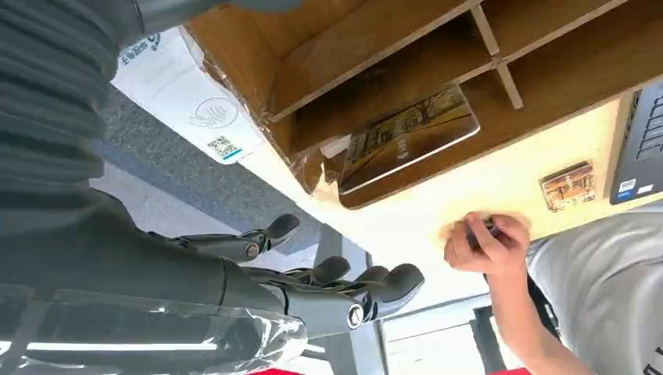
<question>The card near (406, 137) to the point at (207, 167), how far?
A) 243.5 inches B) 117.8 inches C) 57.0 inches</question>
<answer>C</answer>
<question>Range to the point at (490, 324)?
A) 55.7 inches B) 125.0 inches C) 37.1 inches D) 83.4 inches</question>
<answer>B</answer>
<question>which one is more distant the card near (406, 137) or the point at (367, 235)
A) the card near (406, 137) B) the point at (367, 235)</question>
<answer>B</answer>
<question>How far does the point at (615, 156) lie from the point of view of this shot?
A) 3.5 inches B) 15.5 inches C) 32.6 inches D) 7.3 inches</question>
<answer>B</answer>
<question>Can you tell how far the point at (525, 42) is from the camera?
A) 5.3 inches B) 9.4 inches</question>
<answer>A</answer>
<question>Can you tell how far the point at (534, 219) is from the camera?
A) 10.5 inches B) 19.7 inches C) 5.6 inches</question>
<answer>B</answer>
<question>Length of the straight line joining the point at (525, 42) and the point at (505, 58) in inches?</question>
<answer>0.4 inches</answer>
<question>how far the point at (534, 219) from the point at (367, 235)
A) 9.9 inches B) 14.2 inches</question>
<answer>A</answer>
